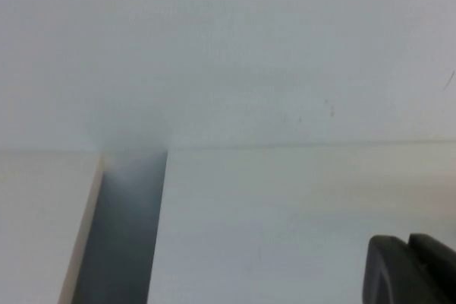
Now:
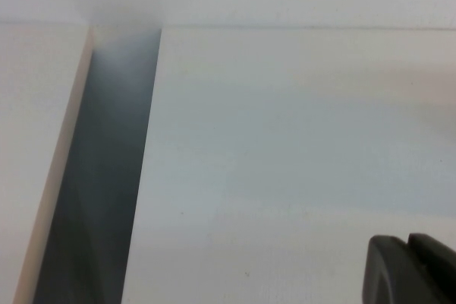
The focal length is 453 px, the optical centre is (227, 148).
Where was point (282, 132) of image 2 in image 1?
[284, 251]
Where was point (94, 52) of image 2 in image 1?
[105, 175]
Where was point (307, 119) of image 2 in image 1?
[307, 236]
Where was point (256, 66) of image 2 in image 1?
[256, 184]
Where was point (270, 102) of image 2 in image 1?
[271, 220]
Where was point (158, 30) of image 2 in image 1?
[165, 152]
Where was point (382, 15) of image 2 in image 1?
[371, 133]
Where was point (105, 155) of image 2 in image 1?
[113, 272]
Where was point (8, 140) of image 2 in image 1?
[22, 269]
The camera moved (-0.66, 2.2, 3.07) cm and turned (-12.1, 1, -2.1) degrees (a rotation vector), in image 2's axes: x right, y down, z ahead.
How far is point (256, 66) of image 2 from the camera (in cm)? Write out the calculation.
In image 1: (256, 184)
Lens distortion: small
Corrected for the turn = (256, 184) rotated by (12.1, -1, 2.1) degrees = (249, 89)
Shift in y = 89 - 66 = 23 px
Pixels from centre = 89 - 148 = -59 px
Depth = (focal length × move down - pixels from centre × move ahead) / shift = (453 × 2.2 - (-59) × 3.07) / 23 = (996.6 - (-181.13)) / 23 = 1177.73 / 23 = 51.2 cm
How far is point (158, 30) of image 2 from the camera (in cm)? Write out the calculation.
In image 1: (165, 152)
Lens distortion: small
Corrected for the turn = (165, 152) rotated by (12.1, -1, 2.1) degrees = (157, 52)
Shift in y = 52 - 30 = 22 px
Pixels from centre = 52 - 148 = -96 px
Depth = (focal length × move down - pixels from centre × move ahead) / shift = (453 × 2.2 - (-96) × 3.07) / 22 = (996.6 - (-294.72)) / 22 = 1291.32 / 22 = 58.7 cm
